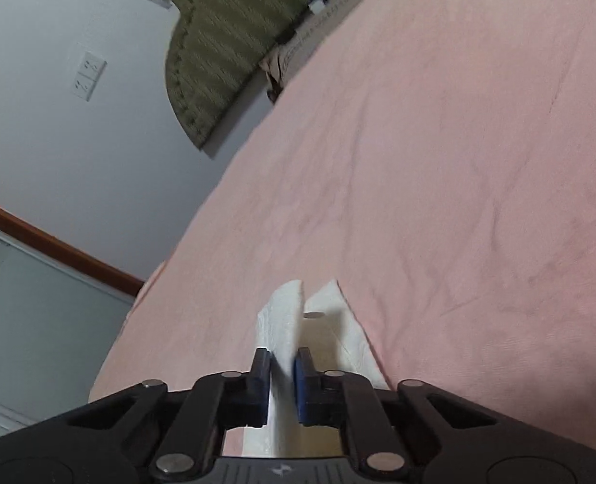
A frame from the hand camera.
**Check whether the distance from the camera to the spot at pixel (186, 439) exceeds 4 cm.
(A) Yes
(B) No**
A

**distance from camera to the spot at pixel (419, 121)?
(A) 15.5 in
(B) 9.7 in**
B

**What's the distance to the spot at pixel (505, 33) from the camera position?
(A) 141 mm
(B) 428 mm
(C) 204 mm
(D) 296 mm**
C

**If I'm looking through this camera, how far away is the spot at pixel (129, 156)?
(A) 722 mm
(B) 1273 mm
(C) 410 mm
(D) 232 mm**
B

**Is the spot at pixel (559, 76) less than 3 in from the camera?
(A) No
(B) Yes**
A

